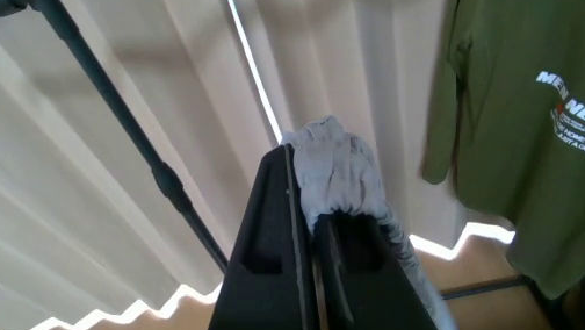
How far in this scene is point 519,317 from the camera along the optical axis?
1070 millimetres

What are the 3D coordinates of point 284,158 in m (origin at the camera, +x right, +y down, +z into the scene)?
(-0.003, -0.002, 0.128)

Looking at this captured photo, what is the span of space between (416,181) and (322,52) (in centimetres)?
47.8

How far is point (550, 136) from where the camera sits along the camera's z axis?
1.939ft

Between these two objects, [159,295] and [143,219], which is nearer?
[143,219]

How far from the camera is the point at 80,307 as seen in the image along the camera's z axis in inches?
51.64

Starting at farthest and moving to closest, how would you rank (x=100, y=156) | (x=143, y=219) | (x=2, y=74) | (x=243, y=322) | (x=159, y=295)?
(x=159, y=295), (x=143, y=219), (x=100, y=156), (x=2, y=74), (x=243, y=322)

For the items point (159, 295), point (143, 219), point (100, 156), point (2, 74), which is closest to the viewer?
point (2, 74)

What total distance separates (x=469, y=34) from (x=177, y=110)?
1.789 ft

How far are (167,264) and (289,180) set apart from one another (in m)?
1.233

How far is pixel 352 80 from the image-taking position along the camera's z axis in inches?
30.23

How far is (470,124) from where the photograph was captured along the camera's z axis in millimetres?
729

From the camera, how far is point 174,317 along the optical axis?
1.336 meters

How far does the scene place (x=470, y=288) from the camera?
3.743 feet

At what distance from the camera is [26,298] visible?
1223 mm

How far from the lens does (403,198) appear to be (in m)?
1.095

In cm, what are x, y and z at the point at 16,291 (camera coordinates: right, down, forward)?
(-90.2, 41.2, 118.5)

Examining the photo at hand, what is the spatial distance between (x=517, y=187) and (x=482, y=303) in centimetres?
54.4

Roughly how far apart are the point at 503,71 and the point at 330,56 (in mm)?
294

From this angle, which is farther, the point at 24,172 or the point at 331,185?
the point at 24,172

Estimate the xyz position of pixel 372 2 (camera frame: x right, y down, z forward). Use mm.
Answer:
(137, -280, 673)

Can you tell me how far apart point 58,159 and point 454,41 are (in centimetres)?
85.5
